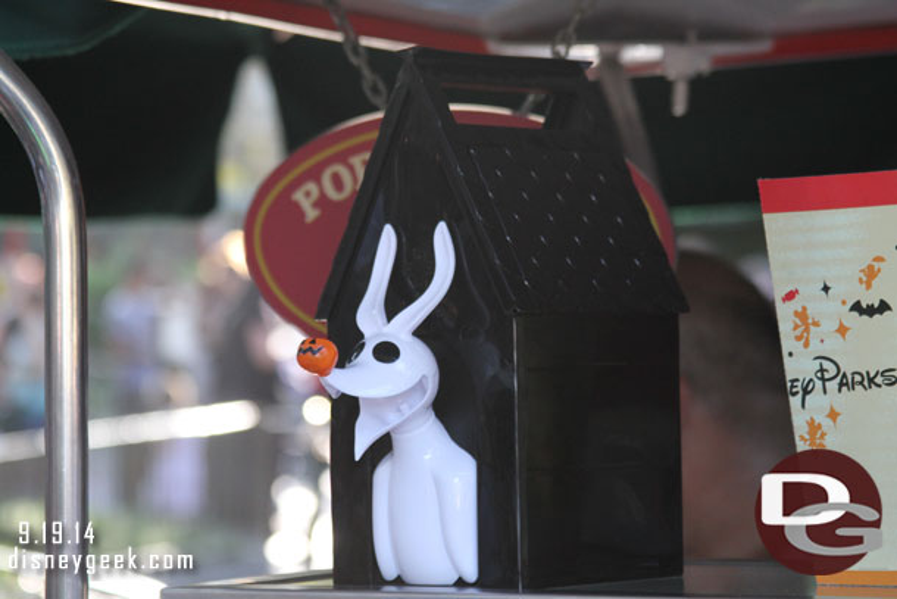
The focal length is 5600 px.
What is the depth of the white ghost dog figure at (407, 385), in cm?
284.9
